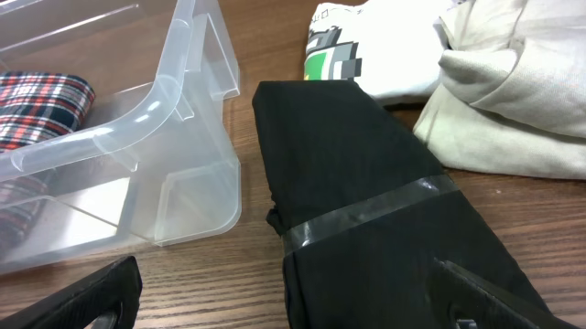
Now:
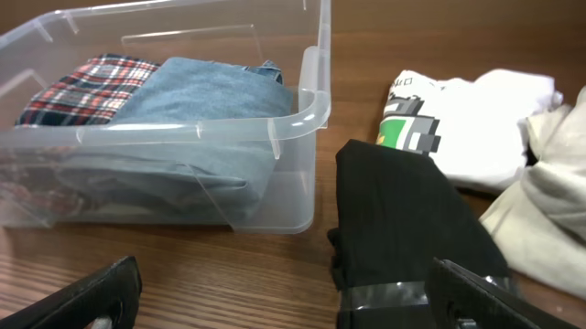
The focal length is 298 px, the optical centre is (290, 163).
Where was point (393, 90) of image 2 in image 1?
[312, 26]
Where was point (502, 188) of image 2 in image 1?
[429, 93]
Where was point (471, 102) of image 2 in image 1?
[387, 17]
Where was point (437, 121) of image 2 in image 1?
[356, 44]
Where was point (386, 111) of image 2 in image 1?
[308, 49]
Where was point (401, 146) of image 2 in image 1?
[326, 80]
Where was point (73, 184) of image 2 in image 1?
out of view
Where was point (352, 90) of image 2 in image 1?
[274, 40]
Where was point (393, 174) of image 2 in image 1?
[311, 105]
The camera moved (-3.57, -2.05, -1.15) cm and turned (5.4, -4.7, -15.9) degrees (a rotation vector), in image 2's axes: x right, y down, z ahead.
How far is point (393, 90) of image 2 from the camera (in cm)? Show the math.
Match in image 1: (312, 26)
Lens distortion: small
Corrected for the turn = (312, 26) rotated by (-5.4, 4.7, 15.9) degrees = (367, 71)
Parallax in x = 367 - 393 = -26 px
Pixels from centre = 367 - 290 = 77 px
Depth = (focal length * move right - pixels from centre * move ahead) / parallax = (298 * (-3.57) - 77 * (-1.15)) / (-26) = (-1063.86 - (-88.55)) / (-26) = -975.31 / (-26) = 37.5 cm
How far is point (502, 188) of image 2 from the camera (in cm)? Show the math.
Match in image 1: (429, 93)
Lens distortion: small
Corrected for the turn = (429, 93) rotated by (-5.4, 4.7, 15.9) degrees = (469, 164)
Parallax in x = 469 - 502 = -33 px
Pixels from centre = 469 - 290 = 179 px
Depth = (focal length * move right - pixels from centre * move ahead) / parallax = (298 * (-3.57) - 179 * (-1.15)) / (-33) = (-1063.86 - (-205.85)) / (-33) = -858.01 / (-33) = 26.0 cm
